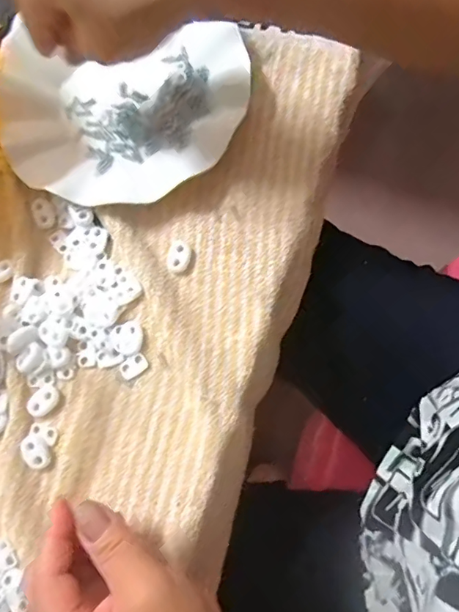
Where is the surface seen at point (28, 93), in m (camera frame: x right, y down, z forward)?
(-0.155, -0.164, 0.365)

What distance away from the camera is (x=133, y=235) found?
1.104ft

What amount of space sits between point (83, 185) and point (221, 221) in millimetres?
103

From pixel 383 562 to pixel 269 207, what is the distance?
249 millimetres

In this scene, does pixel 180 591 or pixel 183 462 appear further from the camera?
pixel 183 462

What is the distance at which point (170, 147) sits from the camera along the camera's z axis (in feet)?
1.13

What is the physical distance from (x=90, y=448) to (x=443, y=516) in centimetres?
20.9

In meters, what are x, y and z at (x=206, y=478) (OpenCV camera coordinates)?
(-0.015, 0.109, 0.310)

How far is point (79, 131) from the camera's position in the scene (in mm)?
360

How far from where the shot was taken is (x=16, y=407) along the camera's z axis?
322 millimetres

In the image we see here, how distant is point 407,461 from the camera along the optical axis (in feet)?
1.13

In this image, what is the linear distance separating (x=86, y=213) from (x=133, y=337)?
0.10 m

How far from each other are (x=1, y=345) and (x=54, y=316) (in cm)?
3.9

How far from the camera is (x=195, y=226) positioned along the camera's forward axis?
1.124 feet

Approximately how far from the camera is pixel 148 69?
1.200ft

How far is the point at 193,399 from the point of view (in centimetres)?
31.7

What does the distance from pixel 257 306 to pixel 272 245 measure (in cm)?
4.4

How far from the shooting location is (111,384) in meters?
0.33

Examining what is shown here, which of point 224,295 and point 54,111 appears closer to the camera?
point 224,295

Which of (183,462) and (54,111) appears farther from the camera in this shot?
(54,111)

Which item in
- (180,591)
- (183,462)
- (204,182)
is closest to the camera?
(180,591)

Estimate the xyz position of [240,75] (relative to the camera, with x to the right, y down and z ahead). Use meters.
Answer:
(0.008, -0.165, 0.341)

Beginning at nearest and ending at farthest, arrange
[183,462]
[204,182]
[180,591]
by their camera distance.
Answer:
[180,591] → [183,462] → [204,182]
